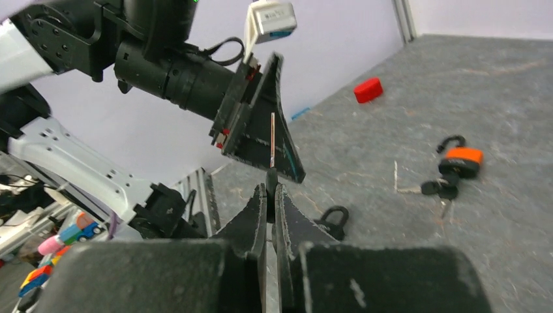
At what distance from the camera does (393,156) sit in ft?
1.574

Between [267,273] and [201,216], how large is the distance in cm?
55.4

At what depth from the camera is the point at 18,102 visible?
15.39 inches

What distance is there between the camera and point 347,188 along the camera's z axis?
47.8 cm

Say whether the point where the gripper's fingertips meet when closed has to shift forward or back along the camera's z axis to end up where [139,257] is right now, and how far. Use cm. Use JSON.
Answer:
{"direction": "back", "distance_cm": 11.7}

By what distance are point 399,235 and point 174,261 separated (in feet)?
1.278

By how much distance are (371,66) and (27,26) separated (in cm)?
80.5

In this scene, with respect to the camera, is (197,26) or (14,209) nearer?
(197,26)

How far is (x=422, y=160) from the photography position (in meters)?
0.444

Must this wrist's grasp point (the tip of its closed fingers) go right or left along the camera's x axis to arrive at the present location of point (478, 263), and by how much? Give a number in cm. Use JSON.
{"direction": "right", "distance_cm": 22.0}

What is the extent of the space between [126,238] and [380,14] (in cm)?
91.8

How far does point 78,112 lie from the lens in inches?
26.26

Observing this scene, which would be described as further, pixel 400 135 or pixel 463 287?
pixel 400 135

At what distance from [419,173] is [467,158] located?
67mm

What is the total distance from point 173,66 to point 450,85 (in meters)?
0.527

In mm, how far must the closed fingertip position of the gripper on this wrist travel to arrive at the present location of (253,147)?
114

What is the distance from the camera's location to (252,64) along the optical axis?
26.5cm

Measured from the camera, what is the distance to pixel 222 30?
2.259ft

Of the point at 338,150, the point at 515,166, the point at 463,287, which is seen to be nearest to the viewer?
the point at 463,287

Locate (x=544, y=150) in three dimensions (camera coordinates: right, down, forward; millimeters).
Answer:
(345, -9, 358)

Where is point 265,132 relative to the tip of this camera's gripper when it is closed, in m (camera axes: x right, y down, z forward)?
(-0.008, -0.041, 0.110)

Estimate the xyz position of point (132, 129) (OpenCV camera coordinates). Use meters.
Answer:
(-0.366, -0.072, 0.720)

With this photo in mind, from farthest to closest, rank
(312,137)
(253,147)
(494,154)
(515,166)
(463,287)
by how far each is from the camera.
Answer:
(312,137) > (494,154) > (515,166) > (253,147) > (463,287)

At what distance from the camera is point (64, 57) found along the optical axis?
26.3 cm

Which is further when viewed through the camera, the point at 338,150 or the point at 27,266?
the point at 27,266

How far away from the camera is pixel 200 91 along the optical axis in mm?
266

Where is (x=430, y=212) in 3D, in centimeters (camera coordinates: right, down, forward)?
(20.6, 7.3, 37.1)
